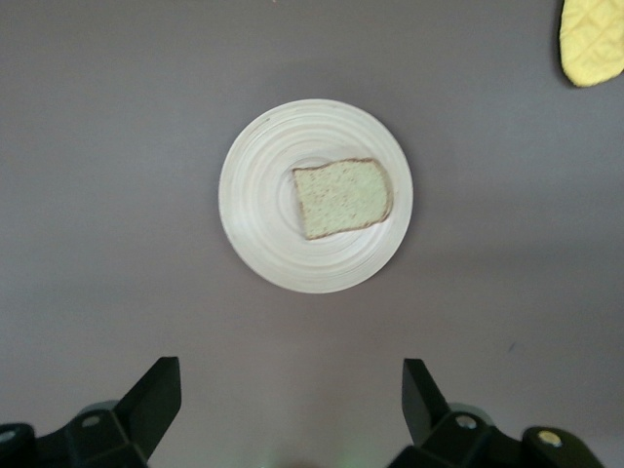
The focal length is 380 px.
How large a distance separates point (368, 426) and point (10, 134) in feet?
2.695

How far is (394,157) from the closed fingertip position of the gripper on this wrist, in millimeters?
462

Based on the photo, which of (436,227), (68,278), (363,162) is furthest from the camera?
(68,278)

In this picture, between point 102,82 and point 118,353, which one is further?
point 118,353

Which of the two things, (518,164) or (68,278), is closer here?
(518,164)

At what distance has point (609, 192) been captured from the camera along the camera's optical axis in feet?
1.892

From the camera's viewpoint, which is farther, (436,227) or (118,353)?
(118,353)

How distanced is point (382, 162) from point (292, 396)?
44.8cm

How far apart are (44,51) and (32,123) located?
0.396 feet

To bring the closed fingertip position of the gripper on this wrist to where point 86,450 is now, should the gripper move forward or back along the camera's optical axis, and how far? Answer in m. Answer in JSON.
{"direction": "back", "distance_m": 0.073}

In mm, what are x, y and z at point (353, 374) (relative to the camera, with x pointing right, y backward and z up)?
(69, -676, -245)

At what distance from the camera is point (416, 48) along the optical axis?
57.1 centimetres

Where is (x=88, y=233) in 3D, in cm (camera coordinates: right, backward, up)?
(-40.7, -67.3, 0.8)

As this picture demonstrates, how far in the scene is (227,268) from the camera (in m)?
0.664

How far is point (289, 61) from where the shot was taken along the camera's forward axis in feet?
1.944

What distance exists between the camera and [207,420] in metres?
0.720

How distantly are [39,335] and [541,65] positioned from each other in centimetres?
98.8

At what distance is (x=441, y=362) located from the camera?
2.153 feet

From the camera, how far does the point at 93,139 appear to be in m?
0.641

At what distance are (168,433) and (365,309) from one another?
46.2 centimetres

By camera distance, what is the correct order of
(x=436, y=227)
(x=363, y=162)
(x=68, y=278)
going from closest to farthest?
(x=363, y=162), (x=436, y=227), (x=68, y=278)

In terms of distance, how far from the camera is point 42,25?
0.614 m

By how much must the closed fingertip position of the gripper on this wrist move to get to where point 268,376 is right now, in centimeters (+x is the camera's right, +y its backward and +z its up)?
(-7.5, -52.8, -19.2)

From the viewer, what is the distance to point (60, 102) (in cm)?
63.4

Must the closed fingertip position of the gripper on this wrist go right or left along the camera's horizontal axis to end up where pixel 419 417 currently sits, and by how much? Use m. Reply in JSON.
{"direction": "right", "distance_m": 0.046}

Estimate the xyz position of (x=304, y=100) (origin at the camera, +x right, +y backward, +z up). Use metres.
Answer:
(-0.016, -0.563, 0.205)

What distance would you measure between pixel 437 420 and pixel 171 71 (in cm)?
65.2
